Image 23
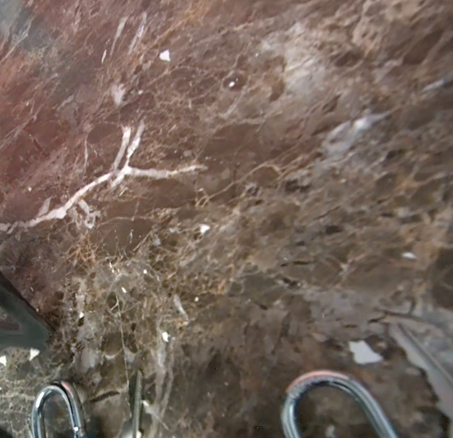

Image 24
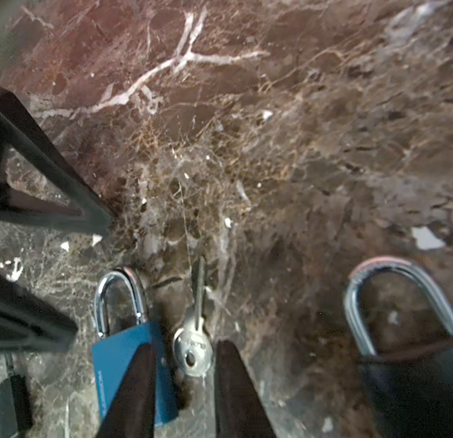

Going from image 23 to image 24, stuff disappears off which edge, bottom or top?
Top.
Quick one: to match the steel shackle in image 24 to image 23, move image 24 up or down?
Down.
